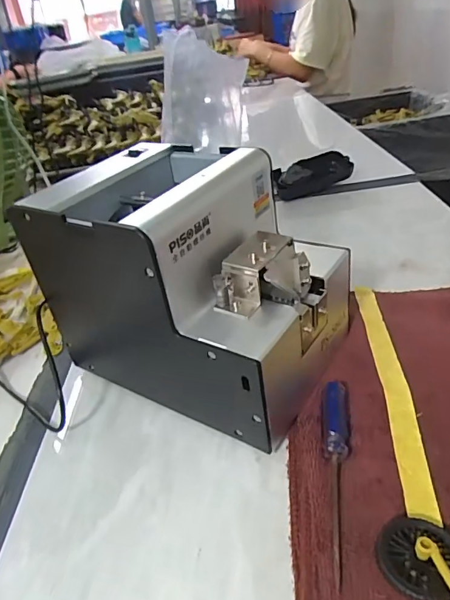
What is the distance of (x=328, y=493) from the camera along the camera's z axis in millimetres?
240

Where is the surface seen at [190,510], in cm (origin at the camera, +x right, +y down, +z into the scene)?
(-2.0, 11.9, 25.3)

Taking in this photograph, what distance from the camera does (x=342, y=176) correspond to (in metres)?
0.60

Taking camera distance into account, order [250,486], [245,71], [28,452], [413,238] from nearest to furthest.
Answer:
1. [250,486]
2. [28,452]
3. [413,238]
4. [245,71]

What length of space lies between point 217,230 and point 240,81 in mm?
1331

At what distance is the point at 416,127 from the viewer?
1232mm

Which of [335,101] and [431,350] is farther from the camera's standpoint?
[335,101]

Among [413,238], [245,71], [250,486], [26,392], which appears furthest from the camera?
[245,71]

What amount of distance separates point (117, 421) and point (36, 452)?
5.7cm

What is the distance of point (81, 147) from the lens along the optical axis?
84.0cm

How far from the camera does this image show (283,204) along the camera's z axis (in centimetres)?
59.1

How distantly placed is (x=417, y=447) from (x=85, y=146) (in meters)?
0.79

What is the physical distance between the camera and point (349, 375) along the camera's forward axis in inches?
12.19

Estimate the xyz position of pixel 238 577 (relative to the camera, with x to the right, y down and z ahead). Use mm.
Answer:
(7, 137, 222)

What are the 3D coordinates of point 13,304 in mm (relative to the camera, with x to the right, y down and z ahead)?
(-216, 5, 456)

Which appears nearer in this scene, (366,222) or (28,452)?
(28,452)

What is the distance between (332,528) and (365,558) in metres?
0.02

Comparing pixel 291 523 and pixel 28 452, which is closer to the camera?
pixel 291 523

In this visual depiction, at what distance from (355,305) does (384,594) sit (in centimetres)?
21.4

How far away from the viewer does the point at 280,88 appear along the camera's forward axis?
4.729 feet

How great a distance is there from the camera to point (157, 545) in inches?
9.40

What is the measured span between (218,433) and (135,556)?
84mm

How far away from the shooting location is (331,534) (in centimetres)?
22.1
